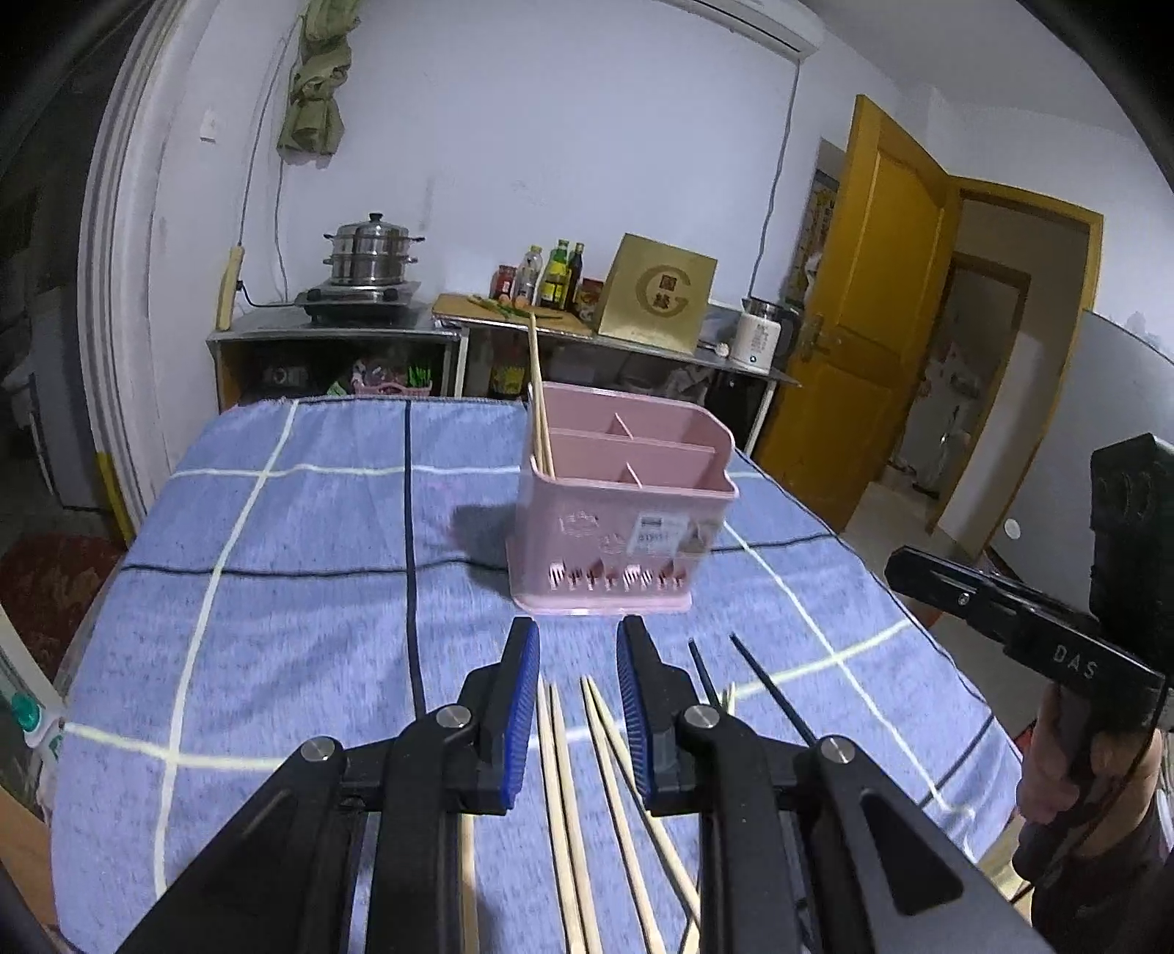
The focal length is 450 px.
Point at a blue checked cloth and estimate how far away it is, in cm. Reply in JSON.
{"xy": [293, 558], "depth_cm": 30.1}
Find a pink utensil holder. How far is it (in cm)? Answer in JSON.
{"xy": [623, 506], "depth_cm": 28.8}
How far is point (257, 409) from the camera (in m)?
0.47
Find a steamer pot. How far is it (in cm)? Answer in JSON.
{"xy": [373, 249], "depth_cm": 100.4}
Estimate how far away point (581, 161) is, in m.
1.23
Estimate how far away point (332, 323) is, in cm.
98.5
